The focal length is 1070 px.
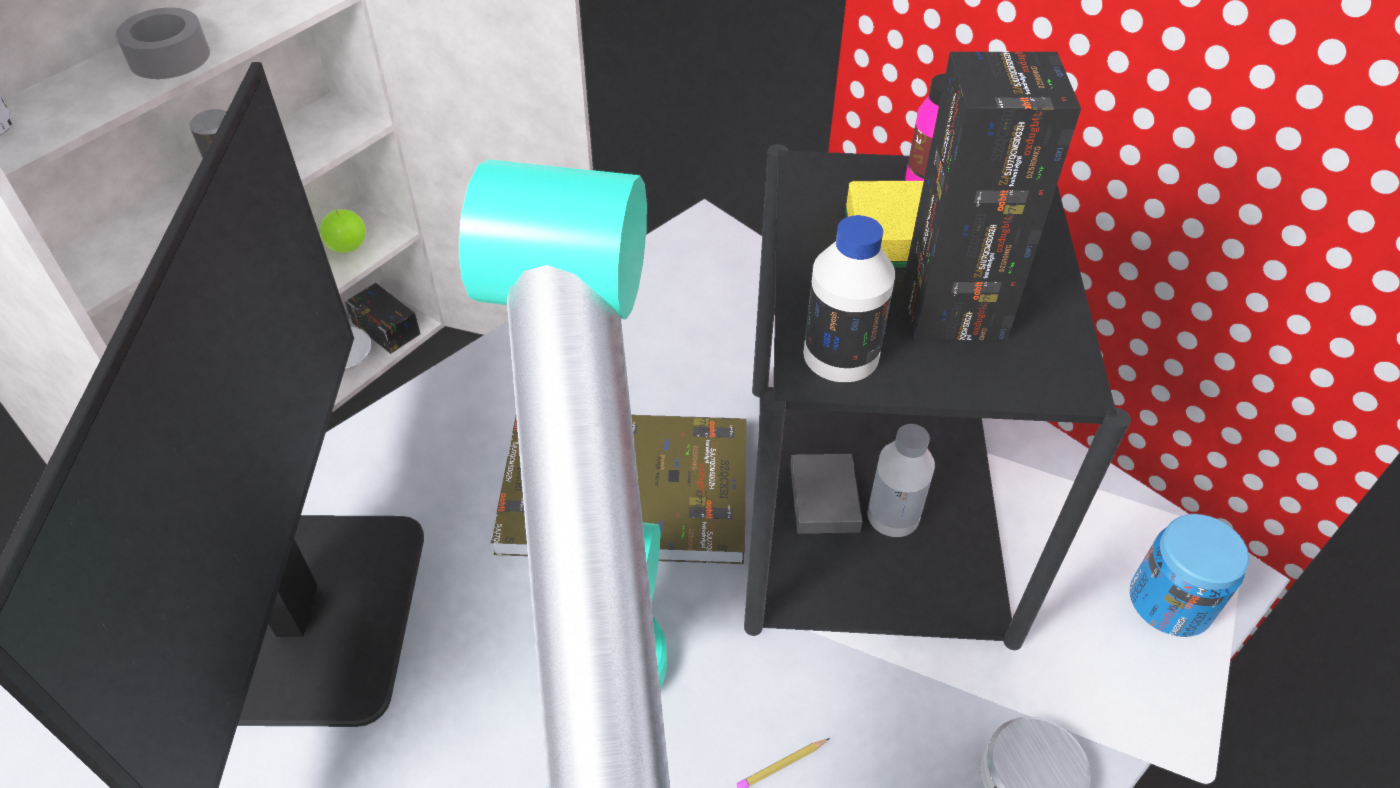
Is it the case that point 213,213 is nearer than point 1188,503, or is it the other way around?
point 213,213

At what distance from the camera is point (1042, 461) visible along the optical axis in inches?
45.08

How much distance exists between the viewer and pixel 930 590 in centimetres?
103.1

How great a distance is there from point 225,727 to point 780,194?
60.9cm

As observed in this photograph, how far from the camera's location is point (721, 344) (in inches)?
49.42

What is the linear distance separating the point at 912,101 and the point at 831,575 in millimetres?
715

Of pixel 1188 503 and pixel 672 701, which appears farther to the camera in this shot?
pixel 1188 503

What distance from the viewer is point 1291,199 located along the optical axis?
3.720 ft

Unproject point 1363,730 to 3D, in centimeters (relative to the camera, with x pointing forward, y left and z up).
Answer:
(170.1, -105.1, -53.3)

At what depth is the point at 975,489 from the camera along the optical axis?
1.110 metres

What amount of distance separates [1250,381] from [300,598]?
1092mm

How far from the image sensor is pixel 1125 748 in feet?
3.075

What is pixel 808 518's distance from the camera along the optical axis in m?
1.060

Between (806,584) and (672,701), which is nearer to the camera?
(672,701)

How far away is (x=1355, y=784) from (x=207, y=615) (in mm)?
1671

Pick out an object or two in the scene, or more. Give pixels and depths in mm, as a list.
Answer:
- bottle [849, 302]: 718 mm
- monitor [207, 500]: 773 mm

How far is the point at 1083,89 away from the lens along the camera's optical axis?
4.083 feet

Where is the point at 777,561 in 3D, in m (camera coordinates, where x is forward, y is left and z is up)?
(1.051, -0.076, -0.164)
